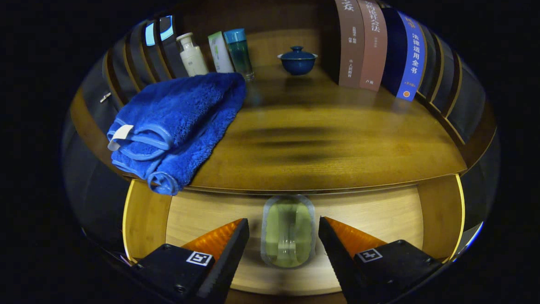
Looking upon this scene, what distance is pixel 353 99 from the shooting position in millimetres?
179

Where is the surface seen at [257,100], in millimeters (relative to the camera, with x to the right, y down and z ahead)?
(-18, -85, 205)

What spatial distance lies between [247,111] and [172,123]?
10.6cm

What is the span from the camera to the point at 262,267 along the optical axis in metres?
0.156

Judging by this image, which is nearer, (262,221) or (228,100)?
(228,100)

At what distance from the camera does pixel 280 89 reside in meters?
0.217

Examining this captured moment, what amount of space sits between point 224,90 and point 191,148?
8.2 centimetres

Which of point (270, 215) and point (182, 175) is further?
point (270, 215)

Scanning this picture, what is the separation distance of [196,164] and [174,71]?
12.29 inches

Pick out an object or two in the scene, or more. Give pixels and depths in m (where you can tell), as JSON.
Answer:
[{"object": "glossy wooden worktop", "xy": [335, 141], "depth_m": 0.133}, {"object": "clear soap case", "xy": [288, 232]}, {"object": "open drawer", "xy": [201, 215], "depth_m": 0.226}]

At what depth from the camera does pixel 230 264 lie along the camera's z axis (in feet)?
0.230

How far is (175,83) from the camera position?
0.161 m

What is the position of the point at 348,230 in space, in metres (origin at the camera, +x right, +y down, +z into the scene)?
(0.063, 0.072, 0.094)

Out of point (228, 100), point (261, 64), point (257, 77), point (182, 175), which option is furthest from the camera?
point (261, 64)

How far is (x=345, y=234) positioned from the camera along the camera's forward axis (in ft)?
0.296

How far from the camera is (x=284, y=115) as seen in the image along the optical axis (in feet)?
0.557

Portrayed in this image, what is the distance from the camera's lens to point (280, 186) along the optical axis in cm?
11.1

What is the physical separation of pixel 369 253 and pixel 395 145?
0.406 ft
